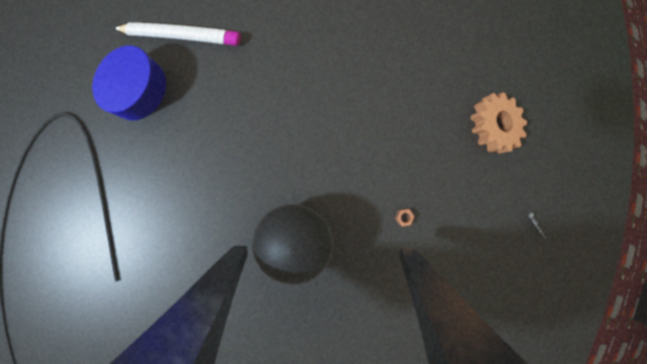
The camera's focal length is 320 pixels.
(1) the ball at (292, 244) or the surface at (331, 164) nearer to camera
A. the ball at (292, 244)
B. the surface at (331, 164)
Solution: A
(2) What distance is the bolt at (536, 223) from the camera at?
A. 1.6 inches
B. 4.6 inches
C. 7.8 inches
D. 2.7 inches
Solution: C
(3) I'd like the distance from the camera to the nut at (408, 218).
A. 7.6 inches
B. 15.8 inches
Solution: A
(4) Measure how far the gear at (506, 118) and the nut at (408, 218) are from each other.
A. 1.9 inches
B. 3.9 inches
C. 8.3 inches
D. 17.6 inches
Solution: B
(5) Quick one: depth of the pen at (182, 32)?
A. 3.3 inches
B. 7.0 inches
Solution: B
